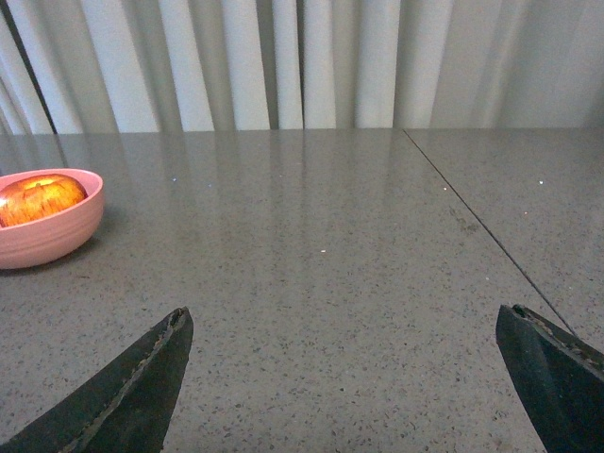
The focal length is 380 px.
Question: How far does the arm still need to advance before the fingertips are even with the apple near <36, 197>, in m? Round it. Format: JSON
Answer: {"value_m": 0.22}

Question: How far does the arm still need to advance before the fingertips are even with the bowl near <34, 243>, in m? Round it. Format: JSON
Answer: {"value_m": 0.18}

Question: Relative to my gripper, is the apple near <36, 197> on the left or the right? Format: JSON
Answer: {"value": "left"}

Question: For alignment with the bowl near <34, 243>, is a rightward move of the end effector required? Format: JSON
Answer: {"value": false}

